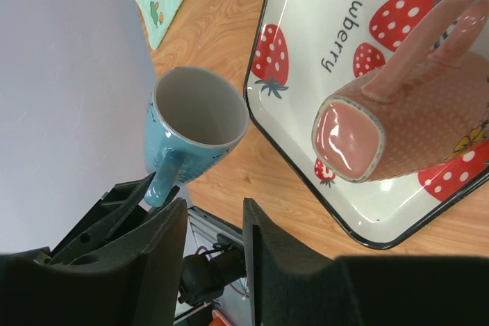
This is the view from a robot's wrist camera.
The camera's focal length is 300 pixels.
Projected onto the approach axis, the distance from the fingertips to the blue mug comes to 14 cm.
Straight-line range from the fingertips to the white strawberry tray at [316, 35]: 23 cm.
Seen from the wrist camera, the blue mug is offset from the fingertips by 2 cm to the left.
